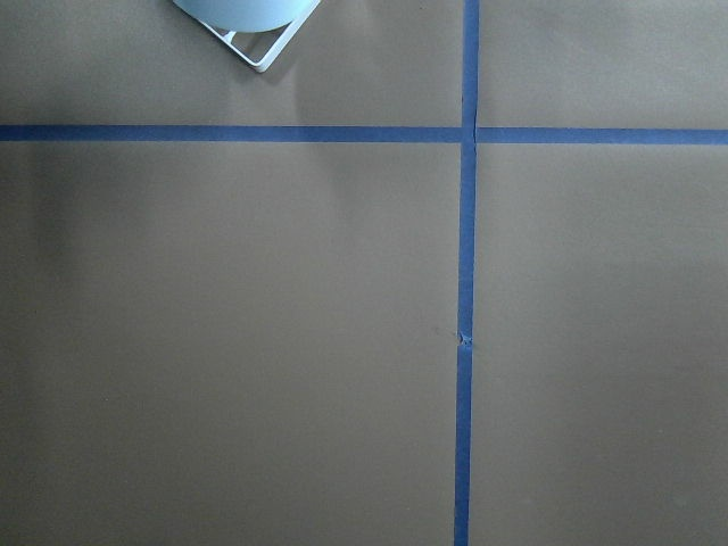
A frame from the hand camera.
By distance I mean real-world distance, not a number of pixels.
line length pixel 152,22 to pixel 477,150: 8.7 inches
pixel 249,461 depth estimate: 14.0 inches
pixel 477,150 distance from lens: 13.4 inches
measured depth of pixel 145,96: 13.2 inches
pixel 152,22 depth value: 13.1 inches
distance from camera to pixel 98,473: 14.0 inches
